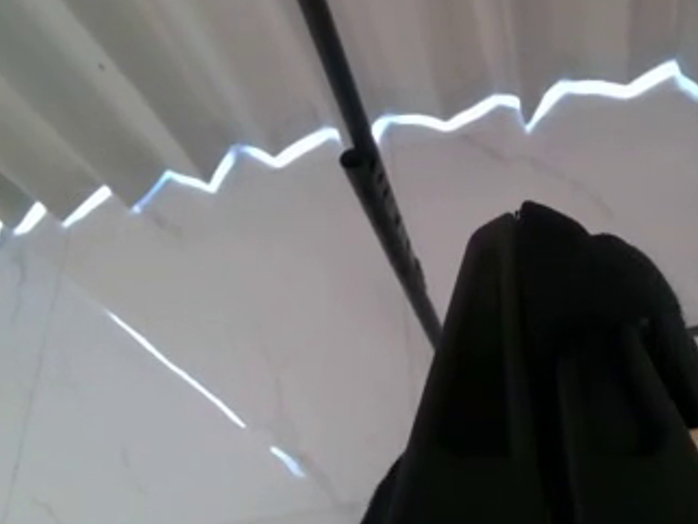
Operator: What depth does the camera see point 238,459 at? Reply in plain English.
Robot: The z-distance from the camera to point 238,459 is 137.4 cm.
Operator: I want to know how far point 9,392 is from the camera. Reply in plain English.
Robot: From where the picture was taken, point 9,392 is about 159.7 cm away.
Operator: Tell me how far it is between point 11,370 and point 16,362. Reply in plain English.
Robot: From point 11,370 to point 16,362 it is 2.0 cm.
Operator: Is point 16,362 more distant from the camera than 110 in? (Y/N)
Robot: N.
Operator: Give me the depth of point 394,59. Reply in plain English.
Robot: Point 394,59 lies at roughly 153.8 cm from the camera.
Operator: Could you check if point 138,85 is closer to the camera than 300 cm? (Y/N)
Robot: Y.
